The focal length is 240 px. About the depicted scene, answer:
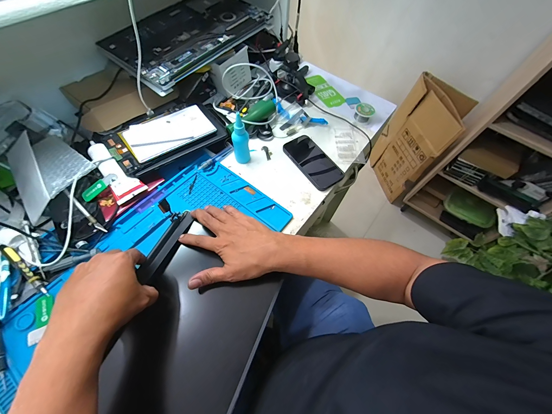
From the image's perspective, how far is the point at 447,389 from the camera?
188 mm

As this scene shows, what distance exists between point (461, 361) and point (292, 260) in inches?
8.32

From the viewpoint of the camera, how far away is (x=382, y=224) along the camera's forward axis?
4.616 ft

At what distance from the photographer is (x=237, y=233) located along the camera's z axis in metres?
0.391

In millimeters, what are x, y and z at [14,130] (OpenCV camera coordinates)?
(-528, -154, 475)

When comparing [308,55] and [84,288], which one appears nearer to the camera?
[84,288]

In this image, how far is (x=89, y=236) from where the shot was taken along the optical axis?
1.398 feet

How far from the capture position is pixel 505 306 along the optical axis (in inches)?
8.77

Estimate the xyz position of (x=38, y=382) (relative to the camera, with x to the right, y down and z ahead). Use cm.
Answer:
(-21.7, 16.0, 21.4)

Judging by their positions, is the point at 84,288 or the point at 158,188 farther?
the point at 158,188

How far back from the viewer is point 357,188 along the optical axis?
1415 millimetres

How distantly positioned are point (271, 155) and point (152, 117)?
27.9cm

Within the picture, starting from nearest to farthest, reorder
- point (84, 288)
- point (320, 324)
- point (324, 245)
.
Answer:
point (84, 288) < point (324, 245) < point (320, 324)

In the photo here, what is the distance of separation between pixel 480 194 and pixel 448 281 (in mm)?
947

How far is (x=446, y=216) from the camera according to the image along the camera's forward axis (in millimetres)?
1163

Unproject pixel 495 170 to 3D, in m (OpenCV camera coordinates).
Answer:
(0.843, -0.140, 0.903)

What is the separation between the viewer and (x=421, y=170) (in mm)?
1139

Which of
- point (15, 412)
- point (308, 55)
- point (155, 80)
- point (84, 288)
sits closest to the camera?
point (15, 412)

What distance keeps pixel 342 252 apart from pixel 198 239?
239 millimetres

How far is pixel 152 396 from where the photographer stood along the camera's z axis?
0.391 m

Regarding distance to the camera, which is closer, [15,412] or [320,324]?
[15,412]

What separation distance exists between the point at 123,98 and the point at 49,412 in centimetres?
52.9

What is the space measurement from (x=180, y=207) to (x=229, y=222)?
0.125 meters
